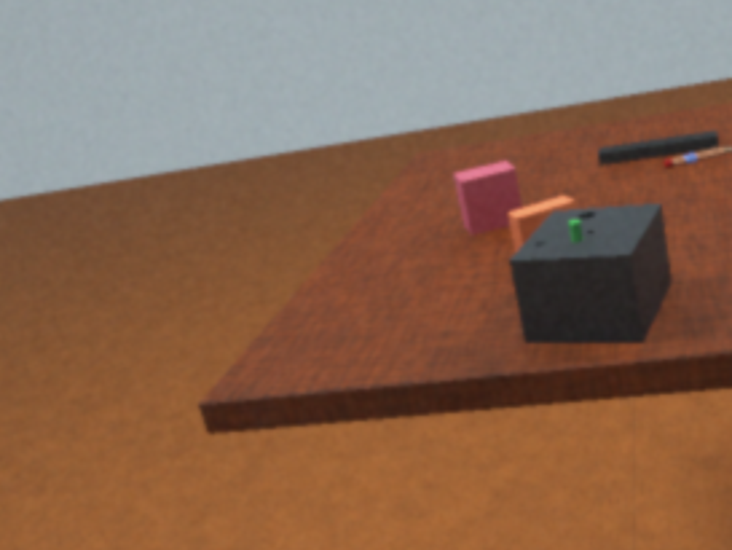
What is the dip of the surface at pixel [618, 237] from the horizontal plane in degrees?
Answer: 0
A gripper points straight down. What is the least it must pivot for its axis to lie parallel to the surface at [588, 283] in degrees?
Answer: 0
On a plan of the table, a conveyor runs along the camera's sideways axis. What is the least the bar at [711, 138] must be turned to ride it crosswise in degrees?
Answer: 68
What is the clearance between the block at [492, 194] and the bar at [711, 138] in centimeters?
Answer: 17.4
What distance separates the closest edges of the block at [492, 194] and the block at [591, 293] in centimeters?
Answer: 20.5
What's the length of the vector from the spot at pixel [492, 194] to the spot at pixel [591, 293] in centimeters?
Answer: 32.8
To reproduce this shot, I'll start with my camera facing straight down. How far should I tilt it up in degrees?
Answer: 72
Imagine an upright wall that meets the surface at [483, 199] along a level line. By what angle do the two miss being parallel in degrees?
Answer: 0
